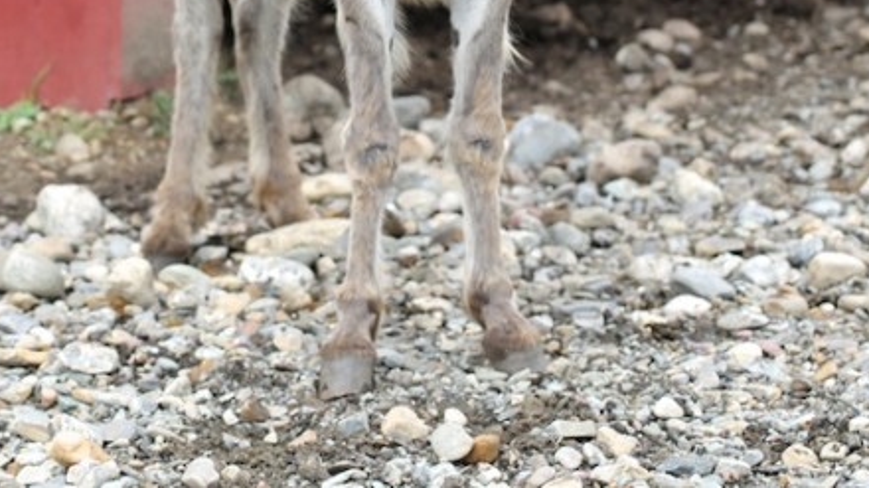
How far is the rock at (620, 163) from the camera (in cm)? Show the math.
Endpoints: (589, 162), (659, 160)
Real span ≈ 19.1 cm
Apparent span = sqrt((659 - 589)^2 + (162 - 160)^2) = 70 px
Focal length ≈ 5030 px
Depth = focal length * real span / apparent span = 5030 * 19.1 / 70 = 1372.5 cm
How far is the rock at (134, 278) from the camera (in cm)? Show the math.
Endpoints: (133, 255), (133, 305)
Real span ≈ 12.1 cm
Apparent span = 305 - 255 = 50 px
Depth = focal length * real span / apparent span = 5030 * 12.1 / 50 = 1217.3 cm
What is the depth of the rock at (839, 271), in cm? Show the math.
Endpoints: (805, 280), (864, 261)
Real span ≈ 14.6 cm
Apparent span = sqrt((864 - 805)^2 + (280 - 261)^2) = 62 px
Depth = focal length * real span / apparent span = 5030 * 14.6 / 62 = 1184.5 cm
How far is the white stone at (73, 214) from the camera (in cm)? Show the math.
Endpoints: (30, 215), (109, 214)
Real span ≈ 20.5 cm
Apparent span = sqrt((109 - 30)^2 + (215 - 214)^2) = 79 px
Depth = focal length * real span / apparent span = 5030 * 20.5 / 79 = 1305.3 cm
